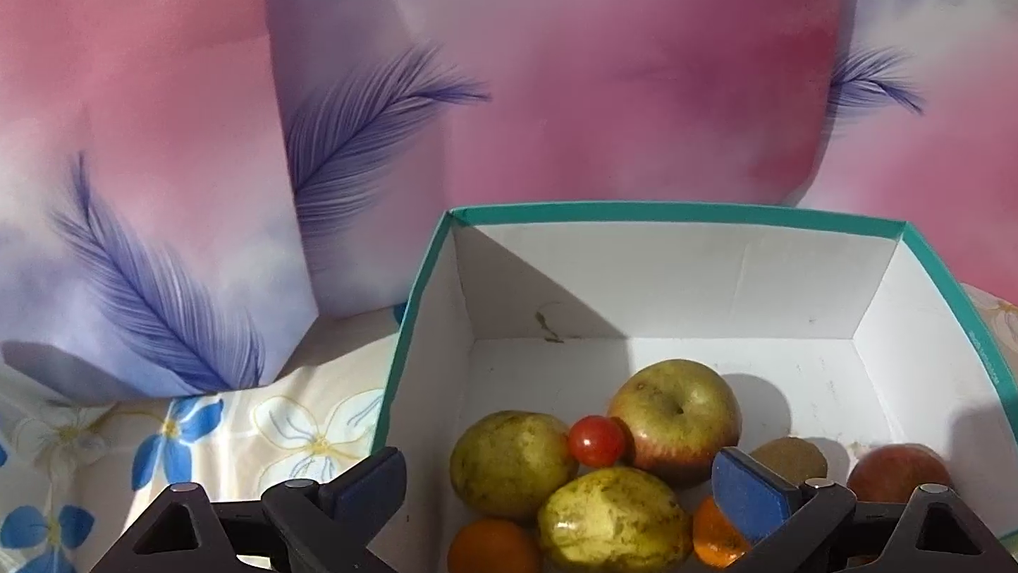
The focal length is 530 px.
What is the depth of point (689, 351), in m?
0.340
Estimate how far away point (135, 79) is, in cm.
19.7
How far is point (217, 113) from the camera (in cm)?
22.9
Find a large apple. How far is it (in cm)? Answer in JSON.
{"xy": [679, 412], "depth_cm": 24.8}
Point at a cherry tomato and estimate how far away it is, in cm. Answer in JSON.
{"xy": [596, 440], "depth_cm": 23.6}
